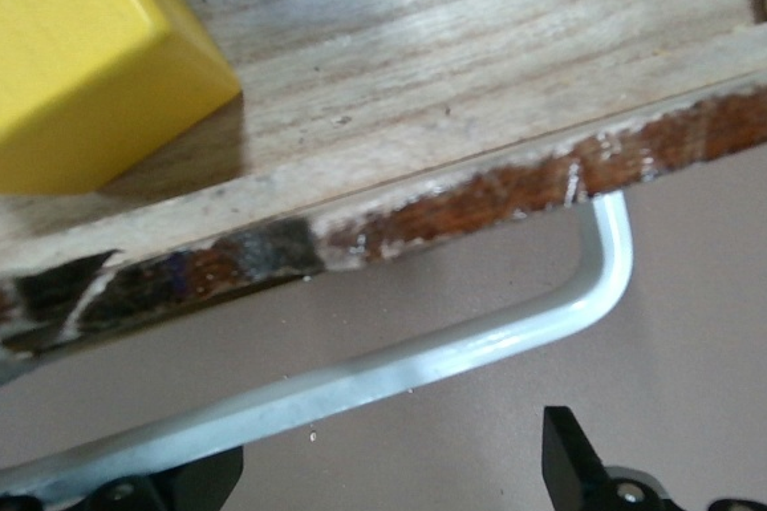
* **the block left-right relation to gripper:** left
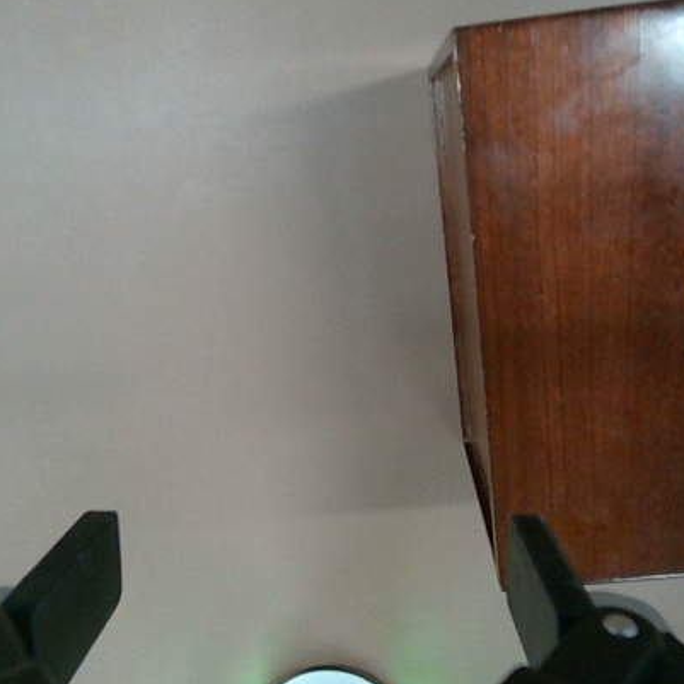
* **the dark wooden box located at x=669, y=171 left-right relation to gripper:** right
